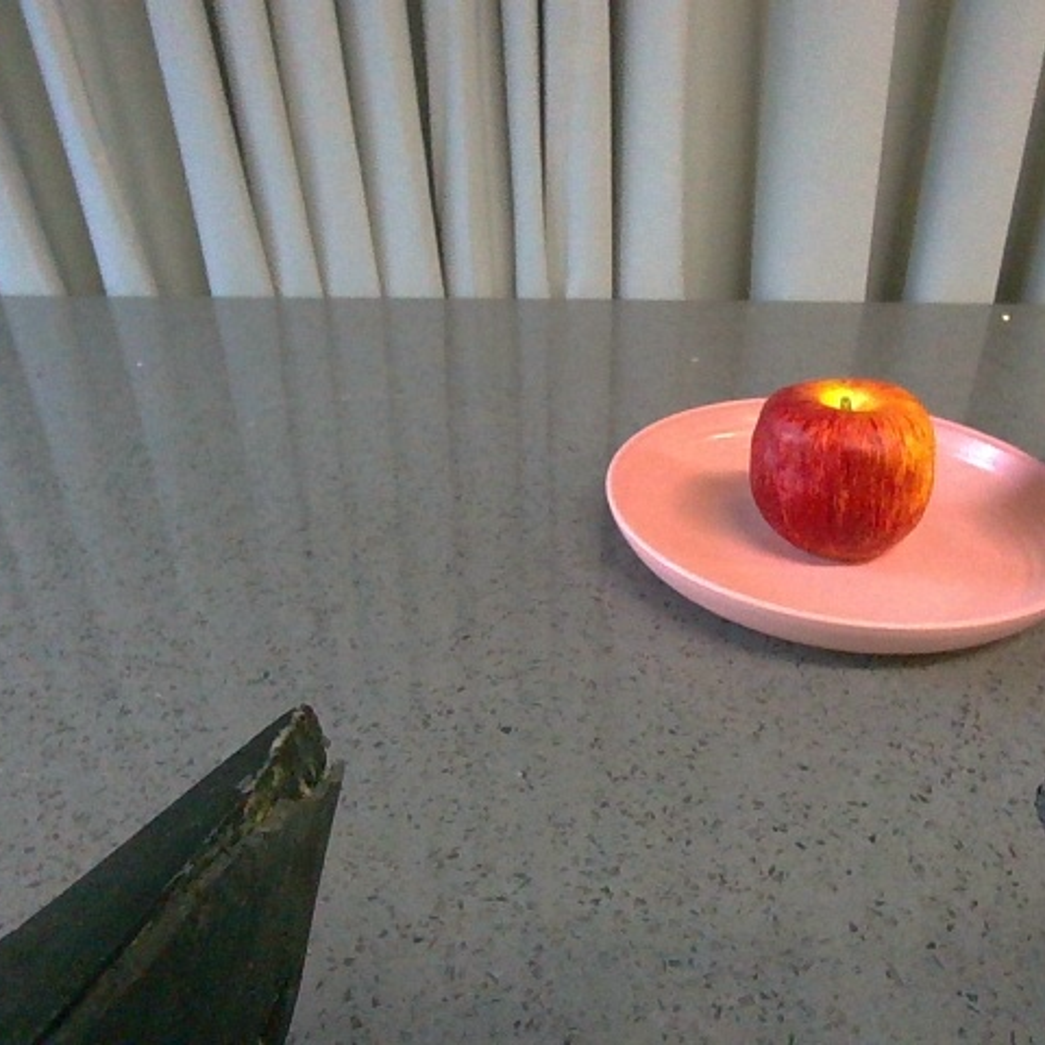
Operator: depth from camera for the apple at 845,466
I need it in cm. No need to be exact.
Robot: Around 31 cm.
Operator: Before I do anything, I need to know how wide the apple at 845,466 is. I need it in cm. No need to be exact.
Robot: Around 7 cm.
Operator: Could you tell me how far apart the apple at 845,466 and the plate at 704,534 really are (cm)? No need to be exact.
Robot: Around 7 cm.
